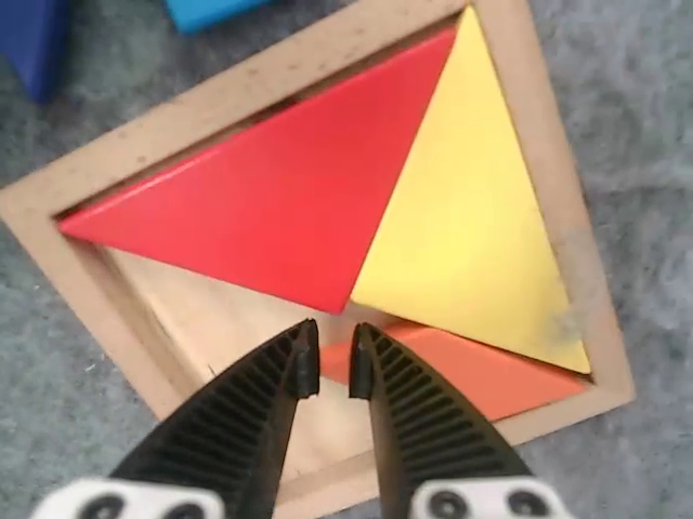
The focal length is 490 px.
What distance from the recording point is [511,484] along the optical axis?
75mm

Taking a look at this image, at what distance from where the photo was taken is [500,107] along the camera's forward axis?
0.111 metres

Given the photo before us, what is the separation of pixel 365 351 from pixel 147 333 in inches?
2.37

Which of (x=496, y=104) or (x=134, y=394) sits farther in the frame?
(x=134, y=394)

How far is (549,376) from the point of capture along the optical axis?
13.7 centimetres

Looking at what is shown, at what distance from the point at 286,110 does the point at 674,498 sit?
175 mm

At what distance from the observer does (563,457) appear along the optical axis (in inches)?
6.06

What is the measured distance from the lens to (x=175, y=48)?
110 millimetres

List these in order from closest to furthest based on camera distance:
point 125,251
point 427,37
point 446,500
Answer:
1. point 446,500
2. point 427,37
3. point 125,251

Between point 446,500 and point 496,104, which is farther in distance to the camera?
point 496,104

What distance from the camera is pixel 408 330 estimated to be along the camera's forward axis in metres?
0.133

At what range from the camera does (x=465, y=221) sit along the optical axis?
120 mm

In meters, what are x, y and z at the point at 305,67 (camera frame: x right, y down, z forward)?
(-0.011, -0.042, 0.107)

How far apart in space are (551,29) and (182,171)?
0.295 ft

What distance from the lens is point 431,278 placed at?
12.5cm

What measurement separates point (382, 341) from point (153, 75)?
0.269 ft

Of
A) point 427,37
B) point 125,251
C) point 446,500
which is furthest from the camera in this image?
point 125,251

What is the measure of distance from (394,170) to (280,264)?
0.036 m

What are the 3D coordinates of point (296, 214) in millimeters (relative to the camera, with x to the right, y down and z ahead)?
(-14, -11, 118)

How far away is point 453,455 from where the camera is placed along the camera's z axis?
86 millimetres

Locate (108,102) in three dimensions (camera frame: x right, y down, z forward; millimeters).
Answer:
(-57, -37, 114)

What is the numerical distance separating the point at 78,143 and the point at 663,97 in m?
0.140

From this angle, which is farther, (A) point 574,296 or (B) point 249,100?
(A) point 574,296
